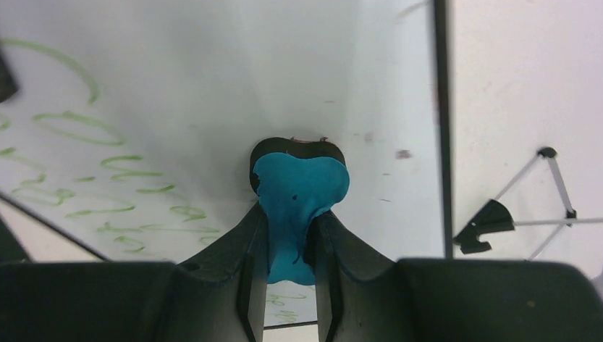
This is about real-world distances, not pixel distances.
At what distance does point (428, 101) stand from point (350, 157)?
0.128 ft

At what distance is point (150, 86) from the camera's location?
0.11 metres

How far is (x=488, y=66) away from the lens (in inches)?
12.47

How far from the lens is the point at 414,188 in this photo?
15.4 cm

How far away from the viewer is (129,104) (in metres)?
0.12

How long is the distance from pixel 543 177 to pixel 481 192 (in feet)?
0.35

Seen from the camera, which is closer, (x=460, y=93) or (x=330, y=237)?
(x=330, y=237)

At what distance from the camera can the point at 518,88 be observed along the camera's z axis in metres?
0.34

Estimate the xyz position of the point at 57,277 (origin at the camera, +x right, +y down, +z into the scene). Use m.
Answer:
(-0.026, 0.011, 0.033)

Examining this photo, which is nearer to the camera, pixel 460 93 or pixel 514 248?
pixel 460 93

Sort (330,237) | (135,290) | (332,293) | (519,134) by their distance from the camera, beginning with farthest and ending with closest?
(519,134) → (330,237) → (332,293) → (135,290)

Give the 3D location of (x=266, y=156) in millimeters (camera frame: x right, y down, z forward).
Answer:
(-12, -5, 111)

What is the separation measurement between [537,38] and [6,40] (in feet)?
1.39

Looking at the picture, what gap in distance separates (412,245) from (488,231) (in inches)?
8.94

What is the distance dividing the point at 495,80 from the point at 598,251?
0.42m

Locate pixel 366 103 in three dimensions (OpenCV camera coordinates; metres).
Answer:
(0.025, -0.026, 0.120)

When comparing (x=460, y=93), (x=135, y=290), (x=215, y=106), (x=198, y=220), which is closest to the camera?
(x=135, y=290)

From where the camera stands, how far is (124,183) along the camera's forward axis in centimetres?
14.9

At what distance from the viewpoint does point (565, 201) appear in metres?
0.44

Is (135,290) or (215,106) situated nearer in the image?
(135,290)

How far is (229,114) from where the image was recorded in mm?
123

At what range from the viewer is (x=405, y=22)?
9.9 centimetres

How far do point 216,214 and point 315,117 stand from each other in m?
0.08
